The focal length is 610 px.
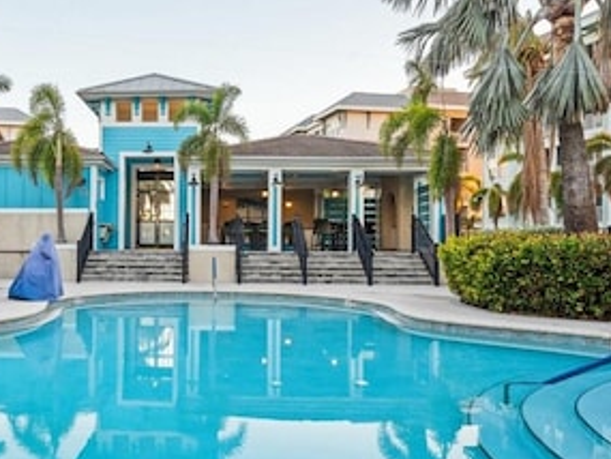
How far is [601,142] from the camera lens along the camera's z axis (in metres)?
23.2

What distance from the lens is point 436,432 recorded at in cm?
566

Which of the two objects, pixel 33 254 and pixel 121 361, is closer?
pixel 121 361

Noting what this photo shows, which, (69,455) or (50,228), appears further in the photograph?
(50,228)

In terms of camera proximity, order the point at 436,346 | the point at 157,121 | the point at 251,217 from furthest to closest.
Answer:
the point at 251,217
the point at 157,121
the point at 436,346

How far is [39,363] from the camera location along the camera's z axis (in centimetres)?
737

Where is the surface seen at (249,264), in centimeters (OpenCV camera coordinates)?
(-173, 105, 1806)

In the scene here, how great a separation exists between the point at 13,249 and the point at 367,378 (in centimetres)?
1399

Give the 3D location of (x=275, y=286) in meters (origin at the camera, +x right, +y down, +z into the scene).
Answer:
(-0.87, 1.49, 16.13)

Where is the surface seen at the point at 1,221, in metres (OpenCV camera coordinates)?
(-9.48, -0.24, 17.58)

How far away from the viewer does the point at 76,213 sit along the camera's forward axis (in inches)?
716

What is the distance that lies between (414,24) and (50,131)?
10403 mm

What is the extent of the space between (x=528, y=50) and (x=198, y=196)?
10.7m

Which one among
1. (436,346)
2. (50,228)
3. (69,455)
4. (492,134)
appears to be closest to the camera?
(69,455)

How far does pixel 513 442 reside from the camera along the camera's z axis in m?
5.39

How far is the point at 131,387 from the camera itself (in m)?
6.56

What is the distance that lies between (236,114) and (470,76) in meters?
7.14

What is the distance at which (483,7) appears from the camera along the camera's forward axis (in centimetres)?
1113

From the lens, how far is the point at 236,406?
6039 mm

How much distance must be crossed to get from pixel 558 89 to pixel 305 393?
22.5 ft

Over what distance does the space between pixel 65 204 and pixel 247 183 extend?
7.70 m

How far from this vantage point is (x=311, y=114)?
4477cm

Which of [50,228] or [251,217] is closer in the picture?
[50,228]
